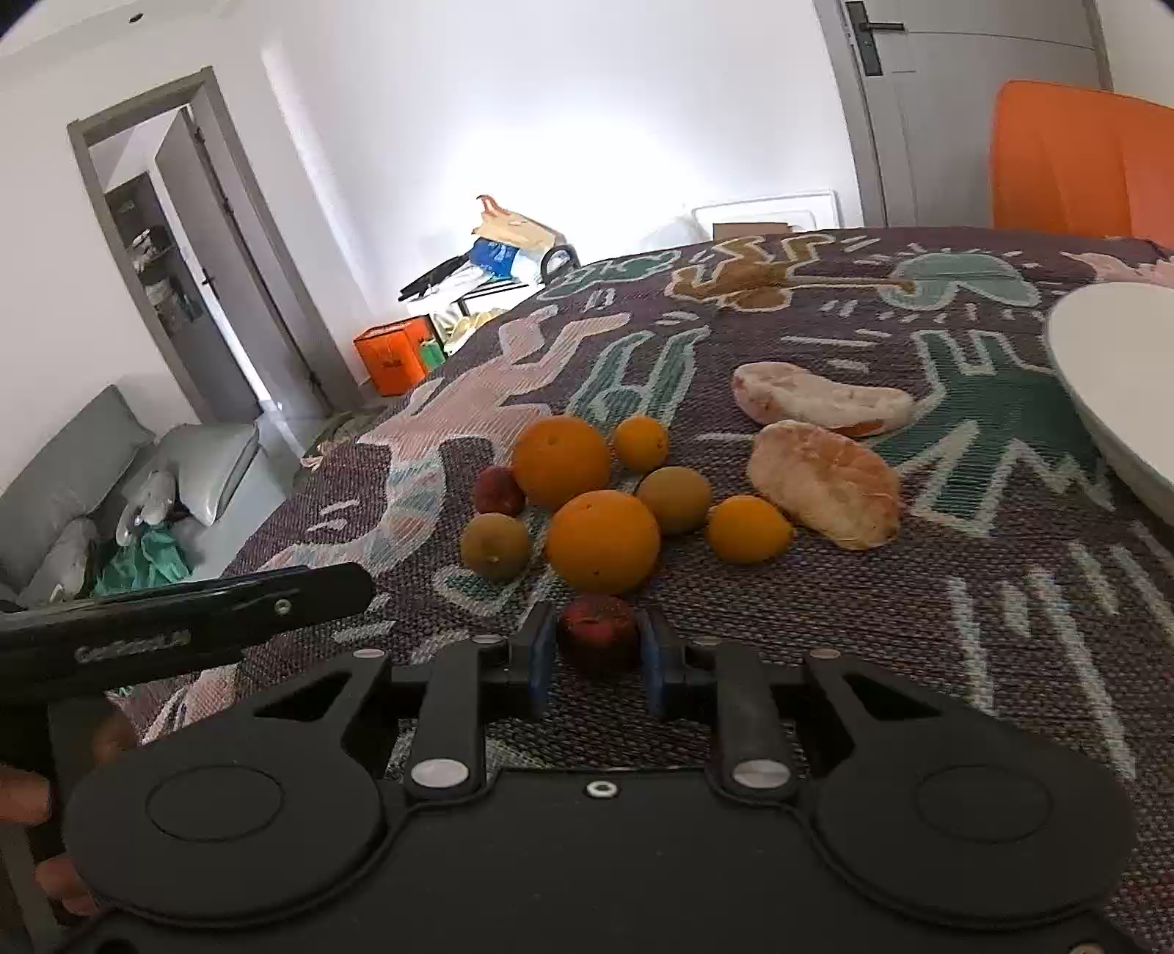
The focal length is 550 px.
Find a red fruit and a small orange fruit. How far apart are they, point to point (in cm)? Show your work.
Red fruit: at (596, 627), depth ~ 15.8 cm
Small orange fruit: at (605, 538), depth ~ 17.7 cm
Difference in the image plane ~ 2.5 cm
Depth difference = 17.7 - 15.8 = 1.9 cm
Straight-line distance = sqrt(difference in the image plane**2 + depth difference**2) = sqrt(2.5**2 + 1.9**2) = 3.1 cm
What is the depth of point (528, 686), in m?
0.093
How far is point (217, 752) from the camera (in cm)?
5.1
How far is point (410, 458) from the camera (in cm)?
31.5
